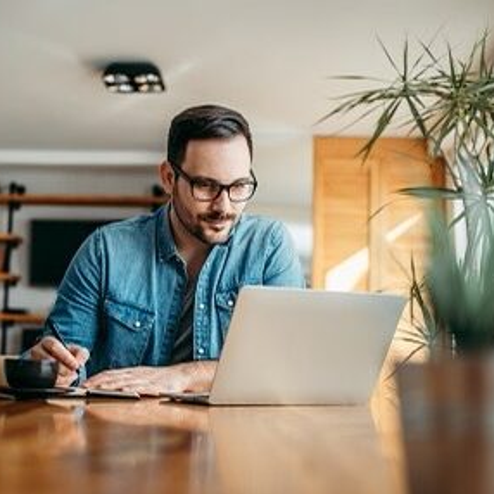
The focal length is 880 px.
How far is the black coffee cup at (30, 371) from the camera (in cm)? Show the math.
Opposite edges: (4, 373), (57, 373)
True span: about 8.9 cm
Span in pixels = 57 - 4 = 53 px
Distance from the camera = focal length * true span / span in pixels = 880 * 8.9 / 53 = 147.8 cm
